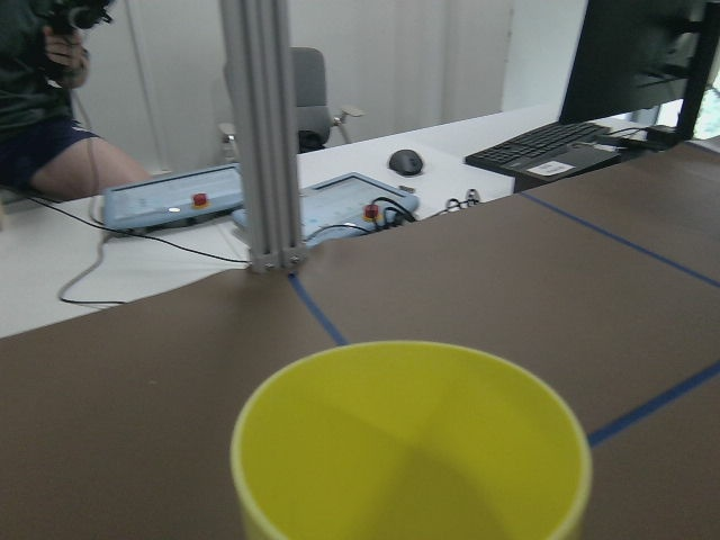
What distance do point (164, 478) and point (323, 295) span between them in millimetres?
239

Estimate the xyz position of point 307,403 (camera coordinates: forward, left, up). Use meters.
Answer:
(0.124, 0.012, -0.031)

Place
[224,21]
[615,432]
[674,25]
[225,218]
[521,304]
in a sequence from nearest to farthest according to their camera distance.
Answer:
[615,432] → [224,21] → [521,304] → [225,218] → [674,25]

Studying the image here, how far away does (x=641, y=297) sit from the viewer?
0.55 meters

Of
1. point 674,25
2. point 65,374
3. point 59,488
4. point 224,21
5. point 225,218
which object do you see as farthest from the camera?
point 674,25

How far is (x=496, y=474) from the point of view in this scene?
0.12m

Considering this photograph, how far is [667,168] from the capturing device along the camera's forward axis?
863 millimetres

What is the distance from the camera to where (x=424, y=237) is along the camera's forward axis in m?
0.65

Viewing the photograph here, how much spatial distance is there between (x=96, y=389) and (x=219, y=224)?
46.6cm

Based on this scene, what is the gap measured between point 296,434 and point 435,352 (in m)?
0.04

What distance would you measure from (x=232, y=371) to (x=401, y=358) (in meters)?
0.34

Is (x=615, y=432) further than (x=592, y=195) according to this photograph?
No

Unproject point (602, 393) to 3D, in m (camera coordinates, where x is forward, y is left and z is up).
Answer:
(0.436, -0.202, -0.101)

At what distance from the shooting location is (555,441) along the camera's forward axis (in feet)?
0.37

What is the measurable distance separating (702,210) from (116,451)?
2.550 feet

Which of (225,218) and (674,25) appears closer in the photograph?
(225,218)

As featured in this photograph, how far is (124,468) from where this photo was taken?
363mm

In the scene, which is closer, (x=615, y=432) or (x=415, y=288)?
(x=615, y=432)

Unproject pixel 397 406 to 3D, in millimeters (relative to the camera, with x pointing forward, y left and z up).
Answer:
(132, -9, -34)

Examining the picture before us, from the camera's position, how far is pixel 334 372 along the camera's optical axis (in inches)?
5.07

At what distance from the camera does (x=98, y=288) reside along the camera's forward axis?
0.69m

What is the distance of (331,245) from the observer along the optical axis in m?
0.63

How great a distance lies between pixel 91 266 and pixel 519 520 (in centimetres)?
77.1
